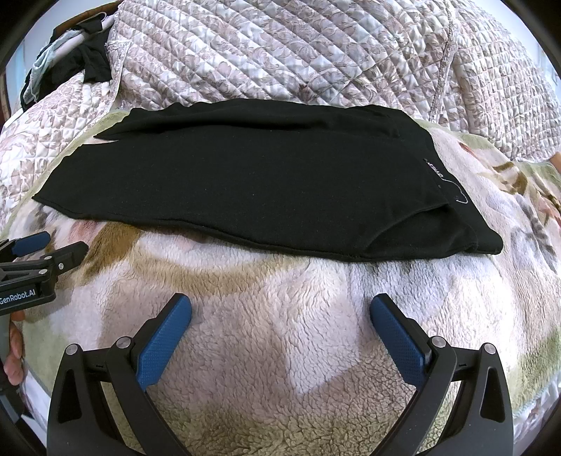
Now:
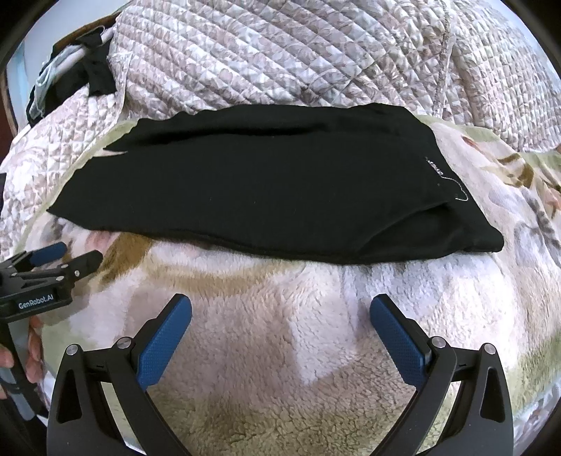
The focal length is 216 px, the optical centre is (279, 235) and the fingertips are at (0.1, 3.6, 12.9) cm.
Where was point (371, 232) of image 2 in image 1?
[377, 229]
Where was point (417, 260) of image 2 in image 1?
[421, 260]
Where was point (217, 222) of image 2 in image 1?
[214, 213]
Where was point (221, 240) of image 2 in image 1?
[218, 232]
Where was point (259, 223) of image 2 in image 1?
[260, 215]
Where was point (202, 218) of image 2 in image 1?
[197, 208]
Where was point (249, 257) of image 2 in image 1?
[248, 252]
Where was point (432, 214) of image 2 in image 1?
[433, 216]
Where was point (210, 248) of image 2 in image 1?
[205, 241]
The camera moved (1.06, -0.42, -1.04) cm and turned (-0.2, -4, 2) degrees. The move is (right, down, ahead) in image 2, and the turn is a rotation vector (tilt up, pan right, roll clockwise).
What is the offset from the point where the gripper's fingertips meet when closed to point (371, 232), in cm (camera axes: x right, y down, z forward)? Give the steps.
In image 1: (377, 229)
Lens distortion: small
Corrected for the turn = (377, 229) rotated by (0.2, 4, -2) degrees = (396, 224)
Shift in x = 396 - 371 = 25 px
Pixels from centre = 396 - 279 = 117 px
Depth = (focal length * move right - pixels from centre * move ahead) / shift = (216 * 1.06 - 117 * (-1.04)) / 25 = (228.96 - (-121.68)) / 25 = 350.64 / 25 = 14.0 cm
Right of the camera: about 6.4 cm
Down from the camera: about -0.2 cm
Offset = (right, down, depth) - fingertips = (6.4, -0.2, 14.0) - (0.1, 3.6, 12.9) = (6.3, -3.8, 1.1) cm
Between the fingers? no
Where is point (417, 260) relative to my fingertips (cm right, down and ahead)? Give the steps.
In image 1: (421, 260)
Lens distortion: too large to triangulate
Depth by eye: about 12.7 cm
Right of the camera: about 9.6 cm
Down from the camera: about 1.7 cm
Offset = (right, down, depth) - fingertips = (9.6, 1.7, 12.7) - (0.1, 3.6, 12.9) = (9.5, -1.9, -0.2) cm
Between the fingers? no
